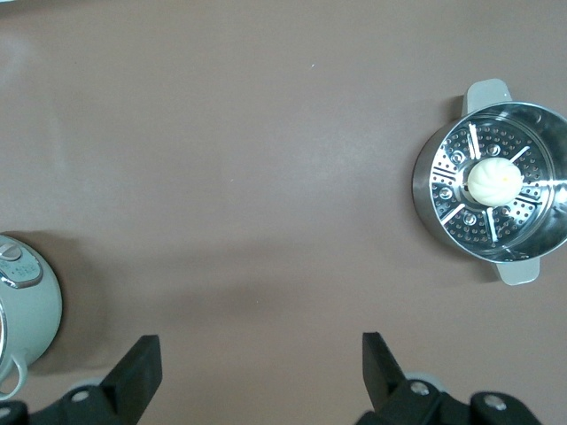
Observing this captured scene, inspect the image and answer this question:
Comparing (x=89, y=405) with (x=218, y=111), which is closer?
(x=89, y=405)

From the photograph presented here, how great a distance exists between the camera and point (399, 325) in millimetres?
588

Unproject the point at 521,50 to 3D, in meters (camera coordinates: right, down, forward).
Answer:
(0.380, -0.265, 0.548)

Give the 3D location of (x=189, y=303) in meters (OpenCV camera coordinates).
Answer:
(-0.169, 0.157, 0.600)

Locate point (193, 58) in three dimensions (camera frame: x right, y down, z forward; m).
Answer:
(-0.154, -0.259, 0.570)

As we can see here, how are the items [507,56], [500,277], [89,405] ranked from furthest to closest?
[507,56], [500,277], [89,405]

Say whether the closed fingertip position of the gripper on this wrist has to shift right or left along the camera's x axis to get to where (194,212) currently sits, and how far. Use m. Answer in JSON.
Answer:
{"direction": "left", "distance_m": 0.146}

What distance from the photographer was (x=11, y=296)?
0.496 metres

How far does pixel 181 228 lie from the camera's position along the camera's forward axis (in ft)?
1.939

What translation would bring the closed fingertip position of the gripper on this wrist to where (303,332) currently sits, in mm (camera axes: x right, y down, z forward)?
(42, 147, 431)

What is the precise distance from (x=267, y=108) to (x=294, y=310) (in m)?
0.347

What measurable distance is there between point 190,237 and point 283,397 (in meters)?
0.329

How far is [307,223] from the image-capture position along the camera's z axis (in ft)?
1.907

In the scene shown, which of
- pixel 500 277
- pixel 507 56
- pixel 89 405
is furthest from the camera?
pixel 507 56

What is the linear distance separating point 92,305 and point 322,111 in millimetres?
528

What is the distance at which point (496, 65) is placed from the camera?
551mm

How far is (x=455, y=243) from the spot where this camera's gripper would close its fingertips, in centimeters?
42.9

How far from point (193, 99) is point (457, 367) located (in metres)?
0.646

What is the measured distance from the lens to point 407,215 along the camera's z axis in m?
0.574

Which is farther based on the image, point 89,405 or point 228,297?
point 228,297

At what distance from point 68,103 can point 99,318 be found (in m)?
0.381

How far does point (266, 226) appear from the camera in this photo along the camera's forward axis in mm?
584

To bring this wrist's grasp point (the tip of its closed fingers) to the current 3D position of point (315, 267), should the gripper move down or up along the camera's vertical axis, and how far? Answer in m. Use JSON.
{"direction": "down", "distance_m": 0.032}

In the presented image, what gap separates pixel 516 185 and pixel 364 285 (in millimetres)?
281

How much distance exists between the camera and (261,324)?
597mm

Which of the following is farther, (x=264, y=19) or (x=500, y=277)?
(x=264, y=19)

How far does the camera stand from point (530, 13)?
544 mm
